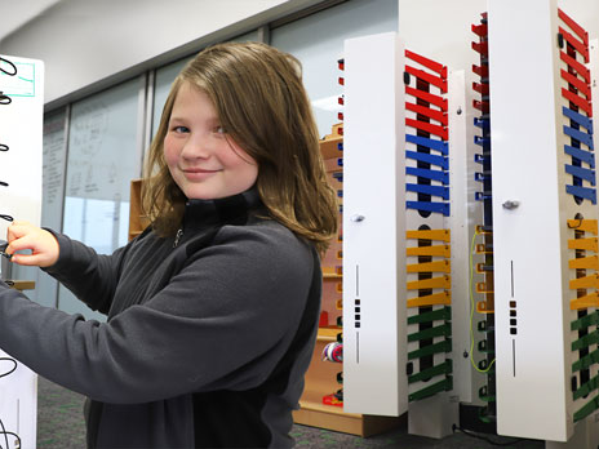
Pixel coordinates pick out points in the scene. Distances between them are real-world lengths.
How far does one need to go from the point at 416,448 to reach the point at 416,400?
0.61 ft

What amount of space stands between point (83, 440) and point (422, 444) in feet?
4.68

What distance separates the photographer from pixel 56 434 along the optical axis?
2584 millimetres

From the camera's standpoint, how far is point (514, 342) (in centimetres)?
195

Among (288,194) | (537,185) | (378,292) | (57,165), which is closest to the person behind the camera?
(288,194)

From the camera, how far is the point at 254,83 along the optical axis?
33.5 inches

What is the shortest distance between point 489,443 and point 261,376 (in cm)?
203

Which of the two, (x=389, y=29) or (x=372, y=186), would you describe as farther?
(x=389, y=29)

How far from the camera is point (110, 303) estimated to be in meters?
1.10

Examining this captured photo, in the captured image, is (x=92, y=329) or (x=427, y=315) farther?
(x=427, y=315)

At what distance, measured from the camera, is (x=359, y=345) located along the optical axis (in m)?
2.30

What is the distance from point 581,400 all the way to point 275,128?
5.69 feet

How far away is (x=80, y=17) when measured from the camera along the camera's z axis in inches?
219

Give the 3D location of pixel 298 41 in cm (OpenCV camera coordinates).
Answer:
(-1, -115, 376)

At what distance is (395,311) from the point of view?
2251 mm

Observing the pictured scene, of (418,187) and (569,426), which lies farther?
(418,187)

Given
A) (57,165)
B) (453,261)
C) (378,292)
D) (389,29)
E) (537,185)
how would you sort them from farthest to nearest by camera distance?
(57,165) → (389,29) → (453,261) → (378,292) → (537,185)

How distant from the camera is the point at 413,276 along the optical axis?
244 centimetres

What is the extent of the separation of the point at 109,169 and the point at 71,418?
2903 millimetres

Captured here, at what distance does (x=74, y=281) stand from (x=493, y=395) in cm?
164

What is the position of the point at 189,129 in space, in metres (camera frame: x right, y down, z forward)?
(-0.16, -0.14, 0.88)

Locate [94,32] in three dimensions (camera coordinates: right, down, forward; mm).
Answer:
(-1887, -1770, 5380)

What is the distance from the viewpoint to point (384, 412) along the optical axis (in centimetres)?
224
